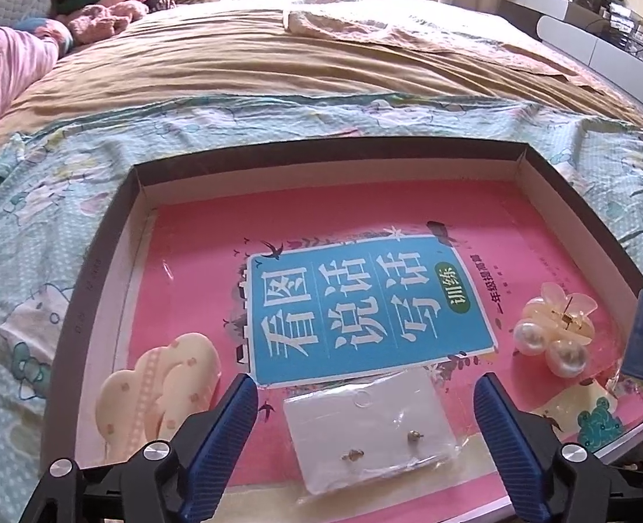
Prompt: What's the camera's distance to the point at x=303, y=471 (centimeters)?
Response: 11.8 cm, roughly.

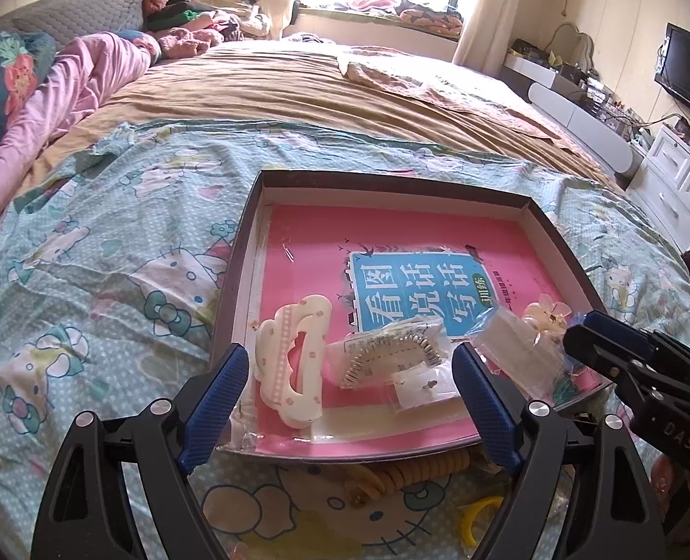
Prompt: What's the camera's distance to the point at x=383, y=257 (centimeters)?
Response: 24.4 cm, roughly.

